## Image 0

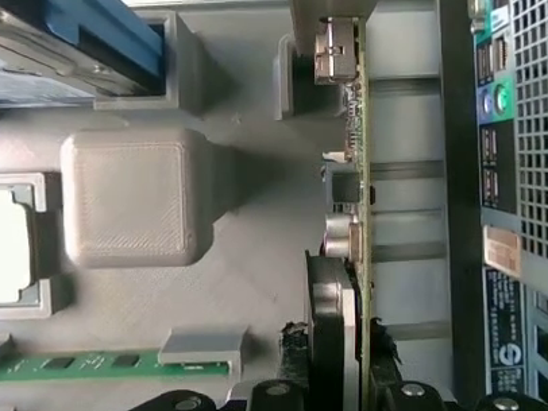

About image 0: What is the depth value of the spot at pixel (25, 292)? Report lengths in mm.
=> 245 millimetres.
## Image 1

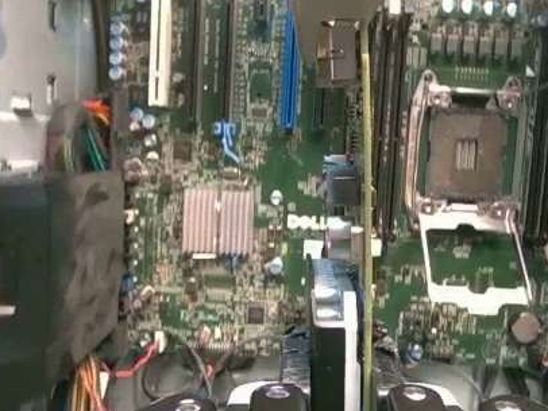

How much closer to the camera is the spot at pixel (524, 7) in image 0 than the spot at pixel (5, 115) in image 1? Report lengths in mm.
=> 61 millimetres.
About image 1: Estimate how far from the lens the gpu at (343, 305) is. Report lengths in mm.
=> 130 millimetres.
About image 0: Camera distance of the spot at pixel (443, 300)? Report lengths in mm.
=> 254 millimetres.
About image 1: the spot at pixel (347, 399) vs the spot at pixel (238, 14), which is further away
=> The spot at pixel (238, 14).
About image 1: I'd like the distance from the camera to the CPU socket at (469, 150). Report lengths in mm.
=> 337 millimetres.
